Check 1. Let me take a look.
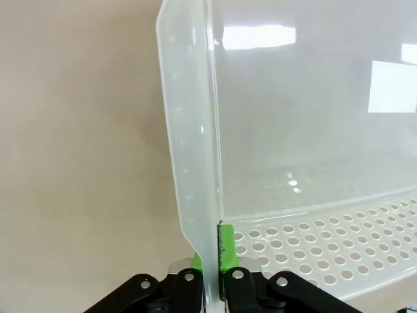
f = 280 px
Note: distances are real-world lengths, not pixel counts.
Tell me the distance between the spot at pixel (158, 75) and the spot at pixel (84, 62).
54 millimetres.

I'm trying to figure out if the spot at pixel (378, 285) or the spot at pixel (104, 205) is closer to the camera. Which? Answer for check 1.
The spot at pixel (378, 285).

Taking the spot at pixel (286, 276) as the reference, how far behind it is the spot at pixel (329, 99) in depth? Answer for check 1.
87 millimetres.

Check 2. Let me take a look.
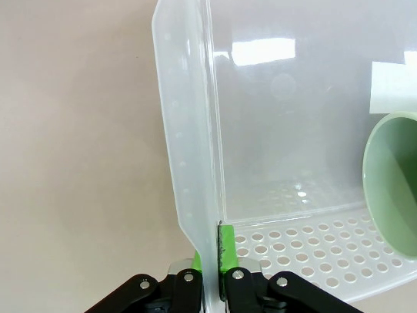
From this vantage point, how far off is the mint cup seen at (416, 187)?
186 millimetres.

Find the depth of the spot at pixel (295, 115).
195 millimetres.

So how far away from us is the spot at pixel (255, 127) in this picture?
198 millimetres.

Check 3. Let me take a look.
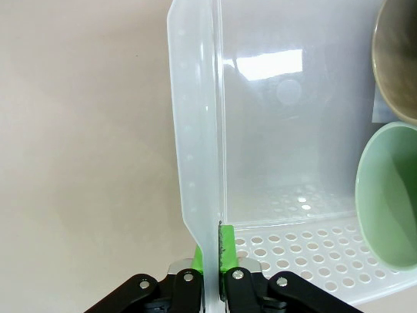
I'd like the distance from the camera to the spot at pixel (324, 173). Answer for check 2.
210 millimetres.

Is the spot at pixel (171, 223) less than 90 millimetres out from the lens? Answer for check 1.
No.

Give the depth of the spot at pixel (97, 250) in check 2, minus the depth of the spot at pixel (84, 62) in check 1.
60 millimetres.

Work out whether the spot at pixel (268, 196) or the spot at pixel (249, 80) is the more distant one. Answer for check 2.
The spot at pixel (268, 196).

